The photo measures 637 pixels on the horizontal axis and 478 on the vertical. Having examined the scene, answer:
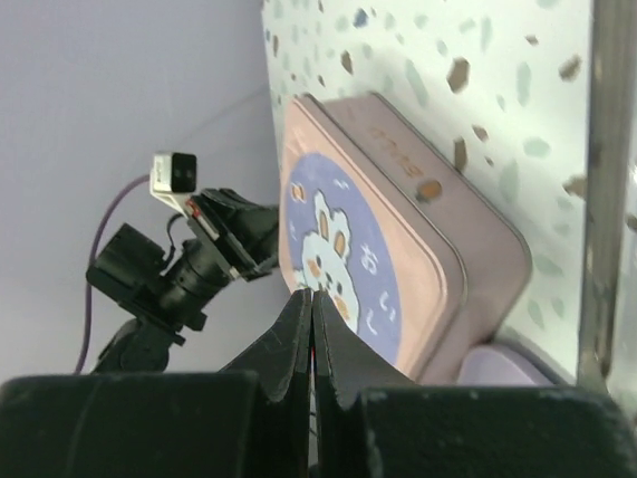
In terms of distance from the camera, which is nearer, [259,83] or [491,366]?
[491,366]

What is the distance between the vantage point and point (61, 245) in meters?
0.563

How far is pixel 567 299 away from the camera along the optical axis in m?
0.203

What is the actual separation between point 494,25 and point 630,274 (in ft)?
0.407

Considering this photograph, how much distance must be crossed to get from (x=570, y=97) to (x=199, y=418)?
7.71 inches

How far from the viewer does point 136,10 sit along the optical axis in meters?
0.487

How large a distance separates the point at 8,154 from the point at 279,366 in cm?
55.2

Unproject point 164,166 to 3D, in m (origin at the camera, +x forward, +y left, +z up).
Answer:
(0.434, 0.152, 0.071)

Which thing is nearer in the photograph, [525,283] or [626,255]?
[626,255]

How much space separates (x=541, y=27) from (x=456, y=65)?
0.055m

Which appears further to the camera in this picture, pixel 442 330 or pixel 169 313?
pixel 169 313

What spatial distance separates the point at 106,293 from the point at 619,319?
42.8 centimetres

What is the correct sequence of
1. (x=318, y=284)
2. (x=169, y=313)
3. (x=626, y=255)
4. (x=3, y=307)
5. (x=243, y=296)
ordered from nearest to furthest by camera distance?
(x=626, y=255) < (x=318, y=284) < (x=169, y=313) < (x=3, y=307) < (x=243, y=296)

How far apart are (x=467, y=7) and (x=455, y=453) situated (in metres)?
0.234

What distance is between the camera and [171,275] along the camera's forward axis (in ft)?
1.498

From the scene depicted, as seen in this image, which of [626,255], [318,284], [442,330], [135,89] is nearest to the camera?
[626,255]

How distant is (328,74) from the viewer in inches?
14.88

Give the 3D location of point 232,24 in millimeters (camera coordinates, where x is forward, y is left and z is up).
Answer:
(533, 104, 260)

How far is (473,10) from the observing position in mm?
213

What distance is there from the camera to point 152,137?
1.815 feet

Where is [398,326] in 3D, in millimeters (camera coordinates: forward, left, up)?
(235, -43, -47)

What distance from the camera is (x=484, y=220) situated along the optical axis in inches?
8.91

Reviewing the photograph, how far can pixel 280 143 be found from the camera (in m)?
0.566
